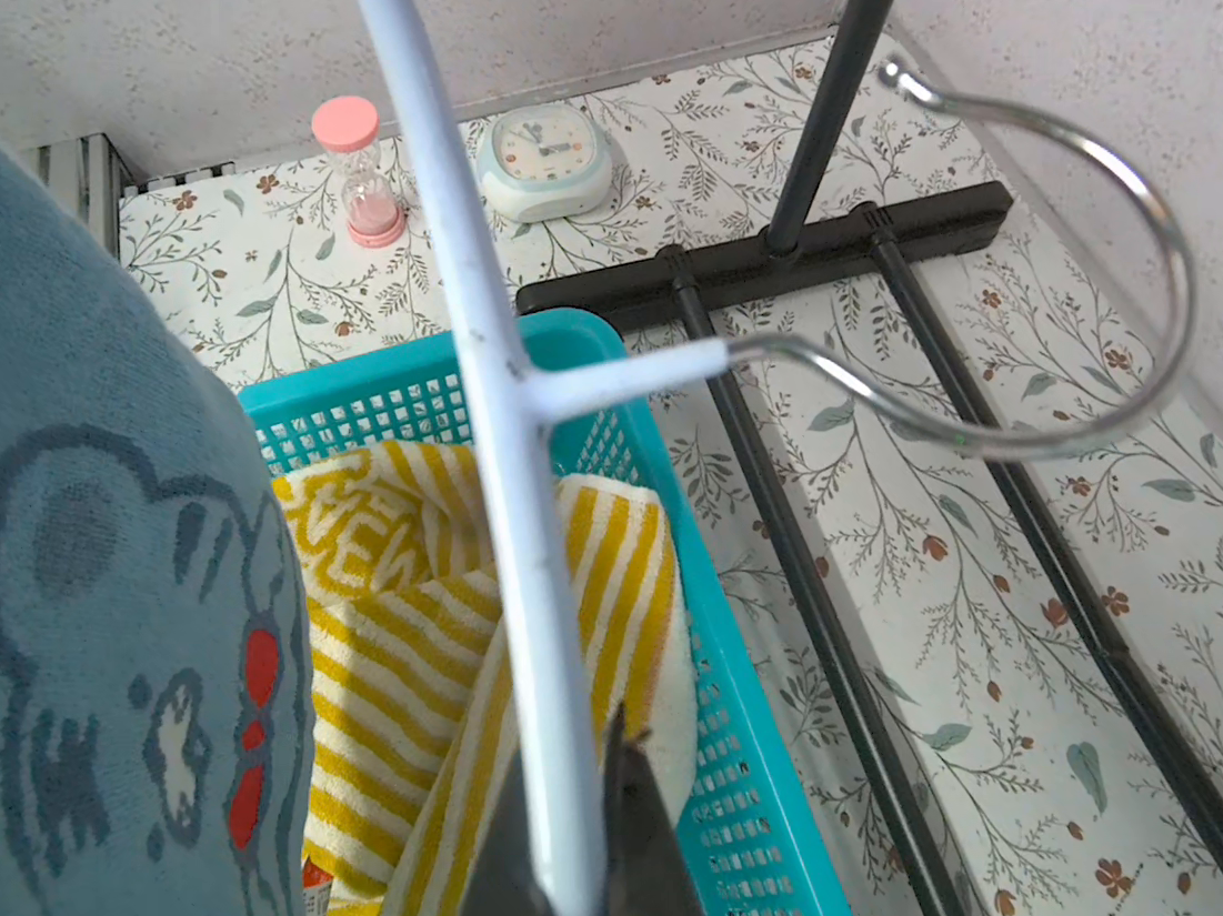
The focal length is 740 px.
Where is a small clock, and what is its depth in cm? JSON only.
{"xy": [544, 154], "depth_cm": 59.5}
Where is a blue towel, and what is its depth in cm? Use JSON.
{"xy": [100, 664], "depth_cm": 11.4}
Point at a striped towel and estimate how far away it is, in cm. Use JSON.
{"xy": [411, 668], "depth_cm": 35.2}
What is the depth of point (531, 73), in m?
0.723
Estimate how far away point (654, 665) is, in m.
0.353
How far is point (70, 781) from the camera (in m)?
0.107
